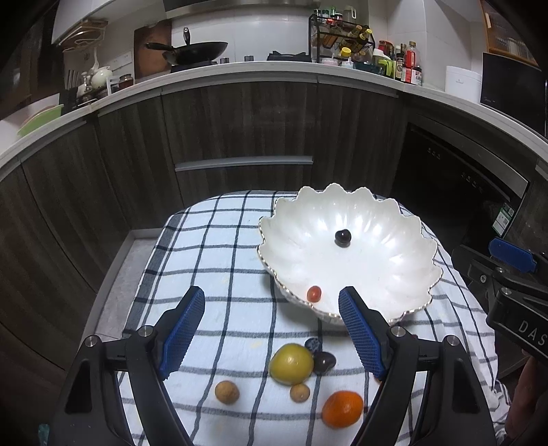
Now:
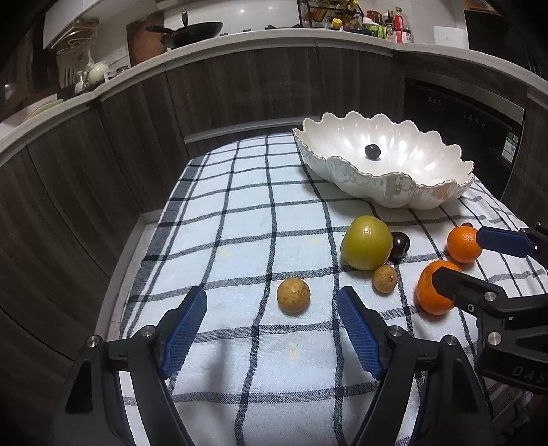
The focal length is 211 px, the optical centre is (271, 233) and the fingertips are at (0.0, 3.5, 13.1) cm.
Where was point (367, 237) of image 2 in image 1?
[290, 364]
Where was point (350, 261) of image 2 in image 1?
[273, 376]
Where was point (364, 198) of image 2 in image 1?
[313, 311]
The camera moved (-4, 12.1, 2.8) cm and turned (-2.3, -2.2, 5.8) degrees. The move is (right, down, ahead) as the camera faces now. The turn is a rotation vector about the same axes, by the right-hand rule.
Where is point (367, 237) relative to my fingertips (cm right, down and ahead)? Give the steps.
In image 1: (290, 364)
Lens distortion: too large to triangulate
Estimated depth ≈ 15.3 cm
Right of the camera ≈ 7.5 cm
Down from the camera ≈ 0.3 cm
Offset = (right, down, depth) − fingertips = (7.5, 0.3, 15.3) − (0.0, 3.5, 13.1) = (7.5, -3.2, 2.2) cm
Between the fingers? no
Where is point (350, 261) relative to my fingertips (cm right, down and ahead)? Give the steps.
In image 1: (273, 376)
Lens distortion: too large to triangulate
Estimated depth ≈ 16.5 cm
Right of the camera ≈ 6.5 cm
Down from the camera ≈ 2.4 cm
Offset = (right, down, depth) − fingertips = (6.5, 2.4, 16.5) − (0.0, 3.5, 13.1) = (6.5, -1.1, 3.4) cm
Between the fingers? no
